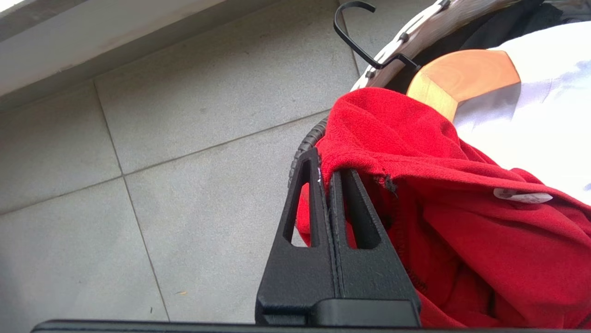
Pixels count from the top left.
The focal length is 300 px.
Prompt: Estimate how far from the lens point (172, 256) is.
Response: 73.6 cm.

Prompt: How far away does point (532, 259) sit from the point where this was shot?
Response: 15.8 cm.

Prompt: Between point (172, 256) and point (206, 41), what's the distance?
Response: 51.1 cm.

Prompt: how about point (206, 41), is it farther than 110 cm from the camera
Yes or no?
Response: No.

